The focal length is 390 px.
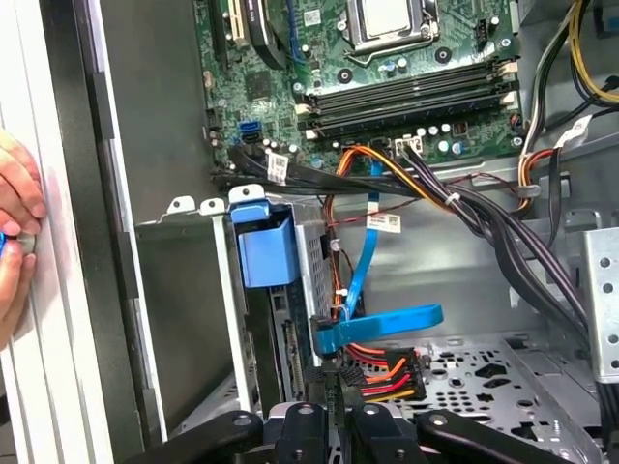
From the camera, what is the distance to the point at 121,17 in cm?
22.0

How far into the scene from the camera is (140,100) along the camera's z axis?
0.768 ft

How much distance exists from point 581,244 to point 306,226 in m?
0.119

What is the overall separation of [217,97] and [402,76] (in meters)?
0.155

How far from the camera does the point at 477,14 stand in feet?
0.928

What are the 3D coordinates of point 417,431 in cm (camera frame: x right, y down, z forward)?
(3.0, 5.3, 10.4)

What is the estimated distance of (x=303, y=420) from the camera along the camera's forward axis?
10.6 centimetres

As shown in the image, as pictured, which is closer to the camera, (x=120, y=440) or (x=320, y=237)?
(x=120, y=440)

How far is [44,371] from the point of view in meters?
0.411

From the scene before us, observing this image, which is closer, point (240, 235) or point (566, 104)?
point (240, 235)

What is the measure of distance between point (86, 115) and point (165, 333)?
12.9 cm

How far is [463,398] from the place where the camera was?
23.6 cm

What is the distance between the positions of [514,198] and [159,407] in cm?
27.8

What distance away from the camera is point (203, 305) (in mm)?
285

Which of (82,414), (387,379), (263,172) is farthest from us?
(82,414)

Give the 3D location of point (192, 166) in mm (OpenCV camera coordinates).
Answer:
(-87, -54, 291)

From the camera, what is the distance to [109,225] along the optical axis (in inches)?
7.02
